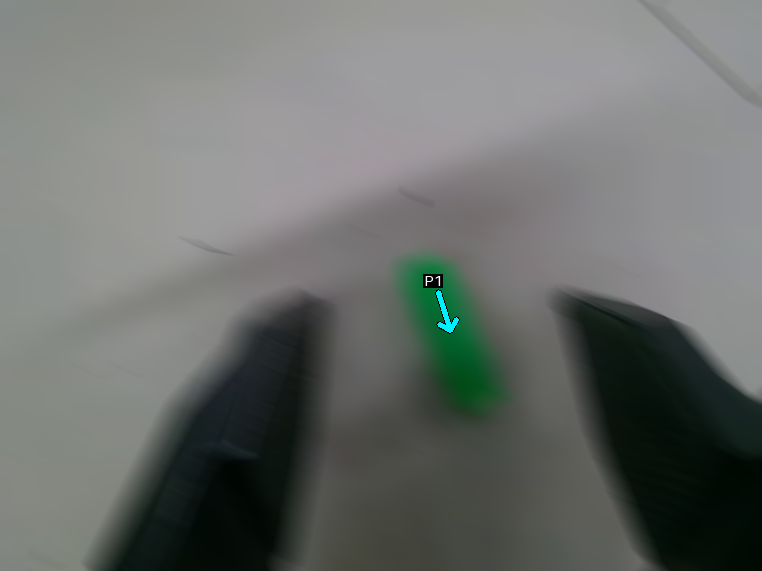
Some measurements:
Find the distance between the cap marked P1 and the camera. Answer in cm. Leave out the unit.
10
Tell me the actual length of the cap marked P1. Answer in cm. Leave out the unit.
3
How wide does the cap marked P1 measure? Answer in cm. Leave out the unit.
1
